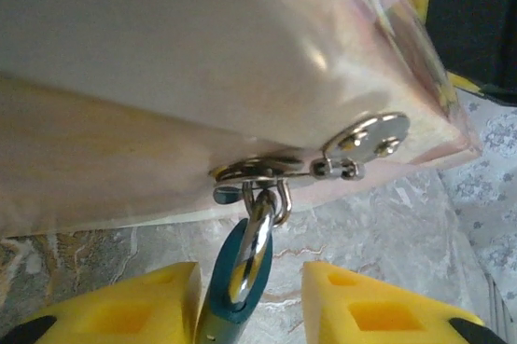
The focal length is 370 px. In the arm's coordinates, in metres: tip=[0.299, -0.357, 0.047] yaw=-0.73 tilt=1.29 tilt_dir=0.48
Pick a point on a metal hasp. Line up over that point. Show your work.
Metal hasp: at (255, 172)
Going straight down, the gripper lands at: (170, 302)
Error right in the picture ≈ -0.023 m, after correcting for the viewing angle (in raw pixels, the point is right of the landing spot)
Error up in the picture ≈ 0.013 m
Picture right, in the arm's axes = (cos(yaw), sin(yaw)) = (cos(-0.73), sin(-0.73)) = (0.745, -0.667)
Picture up, in the arm's axes = (-sin(yaw), cos(yaw)) = (0.667, 0.745)
Move = error right · picture right + error up · picture up = -0.023 · (0.745, -0.667) + 0.013 · (0.667, 0.745) = (-0.008, 0.025) m
Target = tip + move = (0.299, -0.357) + (-0.008, 0.025) = (0.291, -0.332) m
Distance to move = √((-0.008)² + 0.025²) = 0.026 m
Lined up already (within 0.02 m)? 0.026 ≥ 0.02, so no
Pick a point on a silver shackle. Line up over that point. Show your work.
Silver shackle: at (255, 241)
Going straight down, the gripper lands at: (170, 302)
Error right in the picture ≈ -0.018 m, after correcting for the viewing angle (in raw pixels, the point is right of the landing spot)
Error up in the picture ≈ 0.000 m
Picture right, in the arm's axes = (cos(yaw), sin(yaw)) = (cos(-0.73), sin(-0.73)) = (0.745, -0.667)
Picture up, in the arm's axes = (-sin(yaw), cos(yaw)) = (0.667, 0.745)
Move = error right · picture right + error up · picture up = -0.018 · (0.745, -0.667) + 0.000 · (0.667, 0.745) = (-0.013, 0.012) m
Target = tip + move = (0.299, -0.357) + (-0.013, 0.012) = (0.286, -0.345) m
Distance to move = √((-0.013)² + 0.012²) = 0.018 m
Lined up already (within 0.02 m)? 0.018 < 0.02, so yes
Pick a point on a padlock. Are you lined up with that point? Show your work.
Padlock: at (220, 330)
Going straight down, the gripper lands at: (170, 302)
Error right in the picture ≈ -0.010 m, after correcting for the viewing angle (in raw pixels, the point is right of the landing spot)
Error up in the picture ≈ -0.013 m
Picture right, in the arm's axes = (cos(yaw), sin(yaw)) = (cos(-0.73), sin(-0.73)) = (0.745, -0.667)
Picture up, in the arm's axes = (-sin(yaw), cos(yaw)) = (0.667, 0.745)
Move = error right · picture right + error up · picture up = -0.010 · (0.745, -0.667) + (-0.013) · (0.667, 0.745) = (-0.016, -0.003) m
Target = tip + move = (0.299, -0.357) + (-0.016, -0.003) = (0.283, -0.360) m
Distance to move = √((-0.016)² + (-0.003)²) = 0.016 m
Lined up (within 0.02 m)? 0.016 < 0.02, so yes
